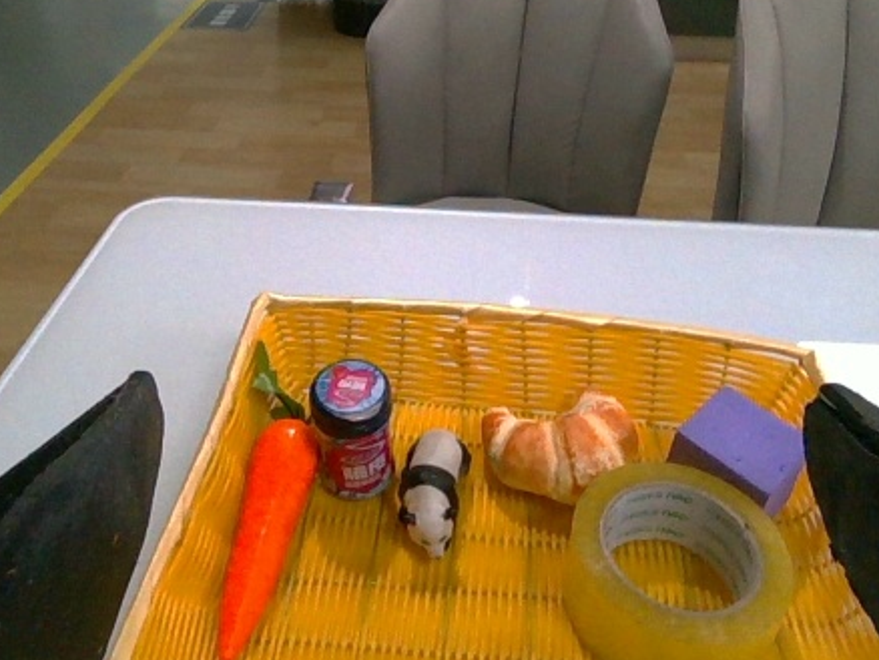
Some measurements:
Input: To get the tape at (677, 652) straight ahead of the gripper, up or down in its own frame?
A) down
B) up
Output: A
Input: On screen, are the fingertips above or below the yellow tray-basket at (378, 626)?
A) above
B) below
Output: A
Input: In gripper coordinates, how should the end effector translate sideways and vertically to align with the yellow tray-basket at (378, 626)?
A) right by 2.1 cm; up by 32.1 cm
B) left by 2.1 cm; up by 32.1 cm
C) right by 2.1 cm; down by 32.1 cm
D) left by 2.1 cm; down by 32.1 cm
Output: D
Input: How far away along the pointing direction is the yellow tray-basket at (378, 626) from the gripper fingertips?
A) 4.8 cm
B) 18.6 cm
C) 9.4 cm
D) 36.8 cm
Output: B
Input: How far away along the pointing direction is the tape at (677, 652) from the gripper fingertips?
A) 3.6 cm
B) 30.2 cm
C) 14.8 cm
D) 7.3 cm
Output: C
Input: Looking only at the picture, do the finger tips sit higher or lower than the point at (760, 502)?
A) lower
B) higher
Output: B
